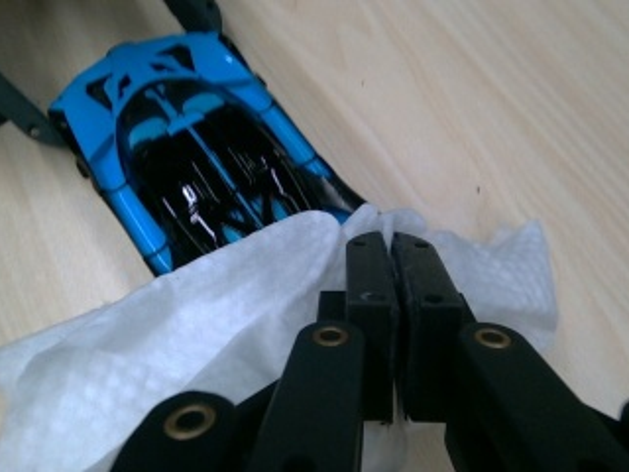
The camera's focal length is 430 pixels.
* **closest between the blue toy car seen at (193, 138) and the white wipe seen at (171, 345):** the white wipe
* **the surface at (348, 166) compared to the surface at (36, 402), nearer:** the surface at (36, 402)
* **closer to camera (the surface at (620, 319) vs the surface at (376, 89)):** the surface at (620, 319)
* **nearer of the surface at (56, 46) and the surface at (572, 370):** the surface at (572, 370)
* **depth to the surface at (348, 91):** 17.8 centimetres
